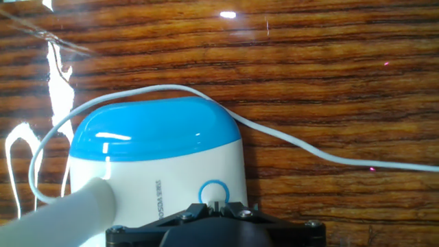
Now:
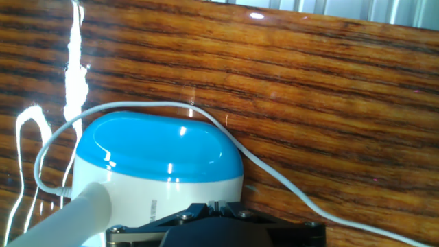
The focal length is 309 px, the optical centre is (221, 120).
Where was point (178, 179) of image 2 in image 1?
[177, 153]
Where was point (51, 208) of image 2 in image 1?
hidden
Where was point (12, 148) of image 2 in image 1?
[3, 172]
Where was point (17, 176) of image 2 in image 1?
[12, 200]
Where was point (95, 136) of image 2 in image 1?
[88, 131]
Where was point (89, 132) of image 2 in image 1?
[81, 129]
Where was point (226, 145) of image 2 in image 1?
[218, 111]
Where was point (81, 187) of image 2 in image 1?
[81, 185]
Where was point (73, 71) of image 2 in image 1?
[56, 80]
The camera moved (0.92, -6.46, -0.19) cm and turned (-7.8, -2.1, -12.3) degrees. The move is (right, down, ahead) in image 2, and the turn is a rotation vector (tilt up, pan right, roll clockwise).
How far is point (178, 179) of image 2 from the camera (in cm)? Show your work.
In image 1: (177, 153)
Lens distortion: small
Without the rotation = (177, 153) rotated by (7.8, 2.1, 12.3) degrees = (187, 102)
Disparity in y = 102 − 179 = -77 px
Pixels from centre = 102 − 120 = -18 px
Depth = (focal length × move down − pixels from centre × move ahead) / disparity = (309 × (-6.46) − (-18) × (-0.19)) / (-77) = (-1996.14 − 3.42) / (-77) = -1999.56 / (-77) = 26.0 cm
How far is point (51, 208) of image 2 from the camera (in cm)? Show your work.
In image 1: hidden, so can't triangulate
Estimated depth ≈ 31.4 cm
